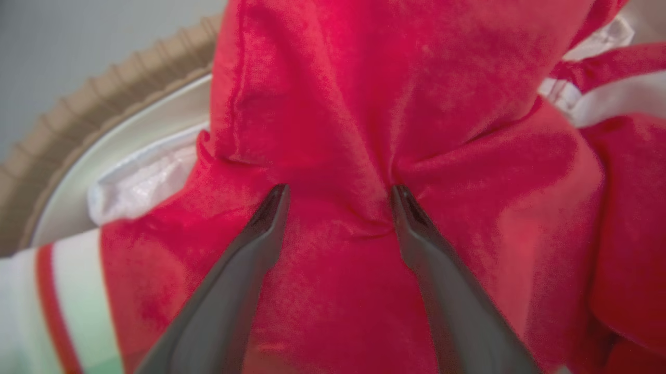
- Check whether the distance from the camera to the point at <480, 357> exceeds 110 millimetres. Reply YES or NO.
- NO
